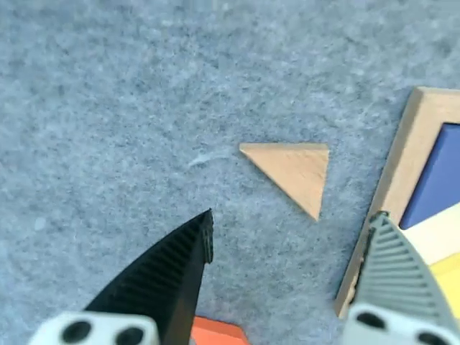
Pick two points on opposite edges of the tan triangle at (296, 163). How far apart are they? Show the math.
Real size: about 2.1 cm
Opposite edges: (277, 184), (314, 144)
Size in the image = sqrt((314 - 277)^2 + (184 - 144)^2) = 54 px
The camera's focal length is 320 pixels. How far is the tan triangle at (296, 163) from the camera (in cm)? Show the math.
Depth = focal length * real size / size in the image = 320 * 2.1 / 54 = 12.4 cm
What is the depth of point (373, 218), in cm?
12.1
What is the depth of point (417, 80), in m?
0.12
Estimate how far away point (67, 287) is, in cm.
18.1
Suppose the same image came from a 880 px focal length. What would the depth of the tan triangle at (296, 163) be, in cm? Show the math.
Depth = focal length * real size / size in the image = 880 * 2.1 / 54 = 34.2 cm
